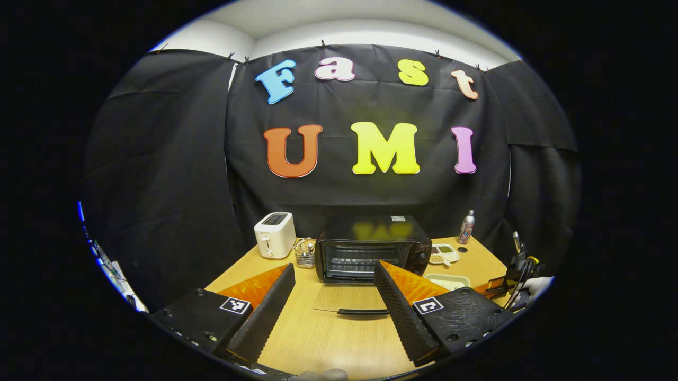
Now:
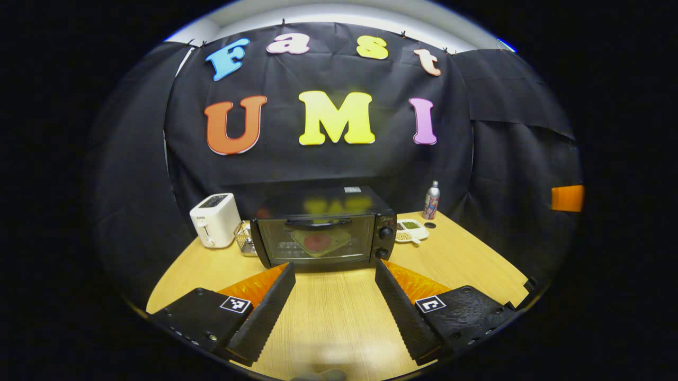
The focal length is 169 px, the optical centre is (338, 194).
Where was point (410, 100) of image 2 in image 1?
[452, 129]
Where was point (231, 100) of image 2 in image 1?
[288, 127]
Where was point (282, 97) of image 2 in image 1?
[335, 127]
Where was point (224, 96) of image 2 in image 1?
[281, 121]
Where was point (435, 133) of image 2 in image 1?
[474, 161]
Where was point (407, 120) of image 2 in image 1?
[449, 149]
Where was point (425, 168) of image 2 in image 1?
[465, 195]
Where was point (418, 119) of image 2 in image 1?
[459, 149]
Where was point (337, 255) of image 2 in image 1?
hidden
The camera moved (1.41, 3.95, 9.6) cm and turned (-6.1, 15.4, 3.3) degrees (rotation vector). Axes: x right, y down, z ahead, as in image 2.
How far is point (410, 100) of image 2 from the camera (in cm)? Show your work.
In image 1: (452, 129)
Lens distortion: too large to triangulate
Estimated depth ≈ 66.0 cm
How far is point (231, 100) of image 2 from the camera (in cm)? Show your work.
In image 1: (288, 127)
Lens distortion: too large to triangulate
Estimated depth ≈ 53.6 cm
